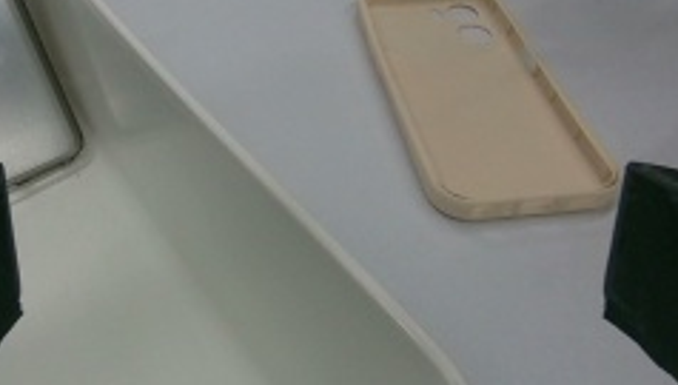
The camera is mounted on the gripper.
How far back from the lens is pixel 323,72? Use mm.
~320 millimeters
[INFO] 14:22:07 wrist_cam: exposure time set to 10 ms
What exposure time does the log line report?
10 ms
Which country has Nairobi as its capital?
Kenya
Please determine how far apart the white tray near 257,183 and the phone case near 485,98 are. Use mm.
~199 millimeters
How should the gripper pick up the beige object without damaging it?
Grip it gently by its edges
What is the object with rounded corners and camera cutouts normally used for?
Protecting a phone
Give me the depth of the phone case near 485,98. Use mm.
~314 millimeters
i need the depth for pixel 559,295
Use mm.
~241 millimeters
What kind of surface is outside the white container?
It is a plain, flat, light grey surface.
